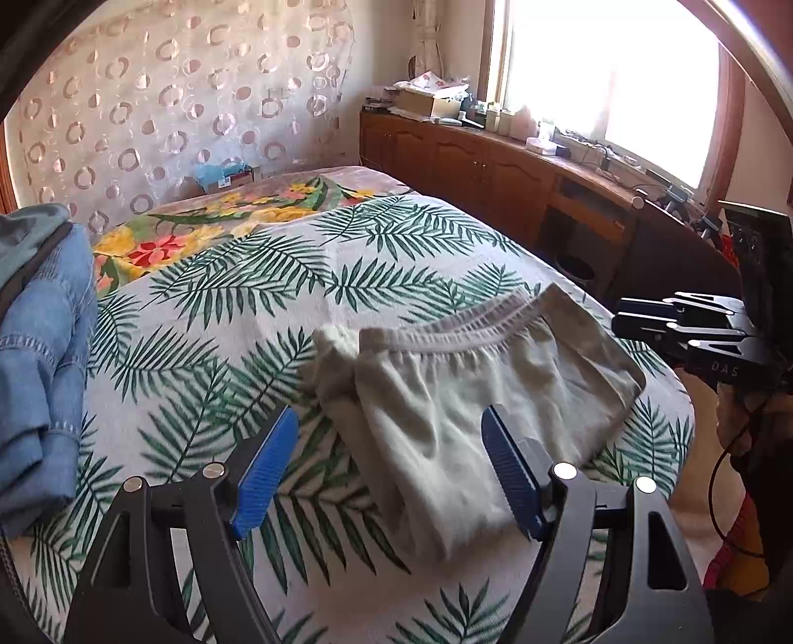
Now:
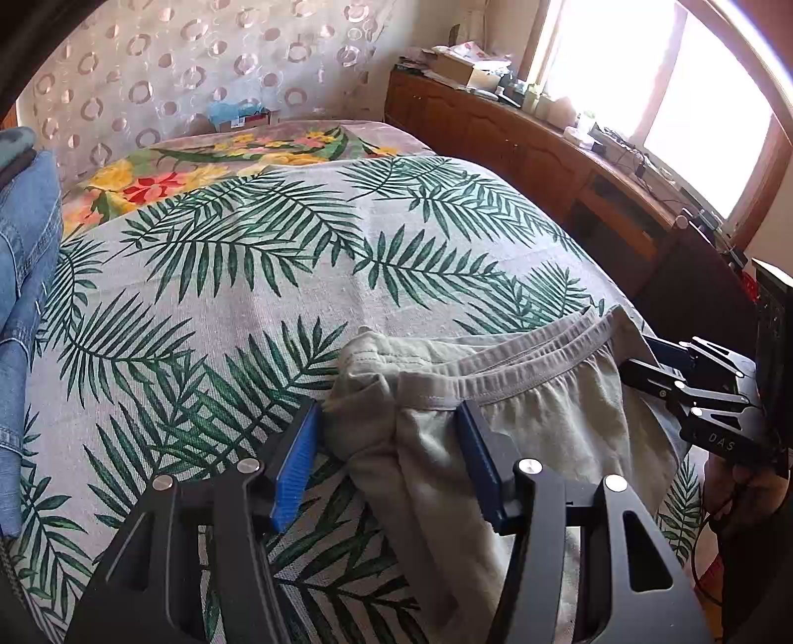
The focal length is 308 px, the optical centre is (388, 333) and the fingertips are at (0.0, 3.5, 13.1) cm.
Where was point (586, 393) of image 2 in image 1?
[516, 357]
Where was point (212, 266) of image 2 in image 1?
[225, 303]
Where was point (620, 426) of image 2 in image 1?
[554, 377]
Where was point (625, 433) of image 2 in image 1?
[558, 381]
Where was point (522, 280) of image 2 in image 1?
[458, 281]
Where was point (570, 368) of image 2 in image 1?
[501, 339]
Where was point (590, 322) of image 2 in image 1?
[520, 300]
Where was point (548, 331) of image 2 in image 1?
[475, 311]
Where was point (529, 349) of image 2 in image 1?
[457, 326]
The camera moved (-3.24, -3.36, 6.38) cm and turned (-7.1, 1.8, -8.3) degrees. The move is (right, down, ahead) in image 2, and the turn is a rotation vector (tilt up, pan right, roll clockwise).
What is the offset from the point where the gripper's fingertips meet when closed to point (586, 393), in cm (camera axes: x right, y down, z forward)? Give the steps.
Same point in image 1: (516, 357)
Lens distortion: too large to triangulate
Estimated depth ≈ 13.7 cm
Right of the camera ≈ 10.5 cm
Down from the camera ≈ 3.2 cm
From the fingertips = (right, down, depth) - fingertips = (10.5, 3.2, 13.7) - (0.0, 3.5, 13.1) = (10.5, -0.3, 0.6) cm
Would closing now pinch that exact spot? no
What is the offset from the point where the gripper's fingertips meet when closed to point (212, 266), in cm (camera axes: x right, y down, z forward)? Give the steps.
Same point in image 1: (225, 303)
Lens distortion: noticeable, but triangulation still works here
With the camera's turn undone = (225, 303) rotated by (7.1, -1.8, 8.3) degrees = (217, 238)
Parallax in y = 238 - 266 = -28 px
Pixels from centre = 238 - 333 = -95 px
Depth = (focal length * move down - pixels from centre * move ahead) / parallax = (308 * (-3.36) - (-95) * 6.38) / (-28) = (-1034.88 - (-606.1)) / (-28) = -428.78 / (-28) = 15.3 cm
Right of the camera ≈ -10.1 cm
Down from the camera ≈ -3.9 cm
From the fingertips = (right, down, depth) - fingertips = (-10.1, -3.9, 15.3) - (0.0, 3.5, 13.1) = (-10.1, -7.4, 2.2) cm
Would closing now pinch that exact spot? no
